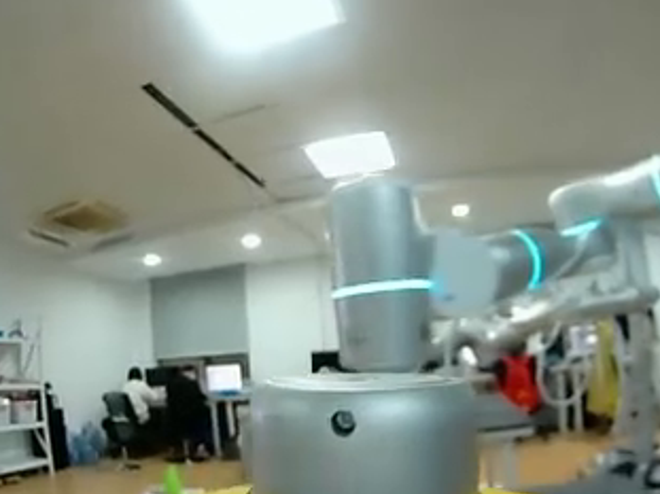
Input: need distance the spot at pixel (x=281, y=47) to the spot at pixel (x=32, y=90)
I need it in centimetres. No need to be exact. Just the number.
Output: 151
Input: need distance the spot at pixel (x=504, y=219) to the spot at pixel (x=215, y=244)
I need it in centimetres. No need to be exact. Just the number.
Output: 331
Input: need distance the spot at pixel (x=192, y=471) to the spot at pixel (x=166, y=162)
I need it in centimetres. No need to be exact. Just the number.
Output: 301
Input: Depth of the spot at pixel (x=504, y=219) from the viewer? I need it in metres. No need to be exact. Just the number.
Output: 4.90
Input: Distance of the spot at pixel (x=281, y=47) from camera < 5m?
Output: yes
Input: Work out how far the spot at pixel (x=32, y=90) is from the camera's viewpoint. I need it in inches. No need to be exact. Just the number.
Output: 84
